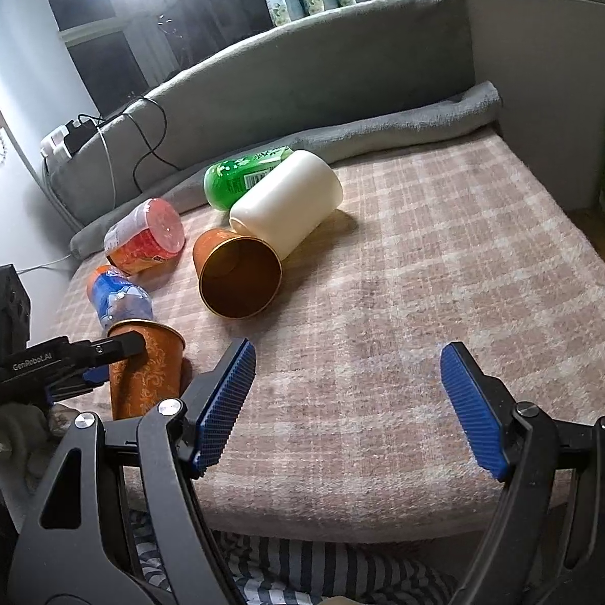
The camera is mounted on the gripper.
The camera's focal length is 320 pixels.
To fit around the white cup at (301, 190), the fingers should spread 68 mm.
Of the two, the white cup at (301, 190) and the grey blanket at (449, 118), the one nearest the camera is the white cup.
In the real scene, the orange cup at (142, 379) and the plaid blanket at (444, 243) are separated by 268 mm, point to point.
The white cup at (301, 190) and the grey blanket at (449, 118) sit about 214 mm from each other.
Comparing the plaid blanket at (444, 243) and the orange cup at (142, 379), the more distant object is the plaid blanket.
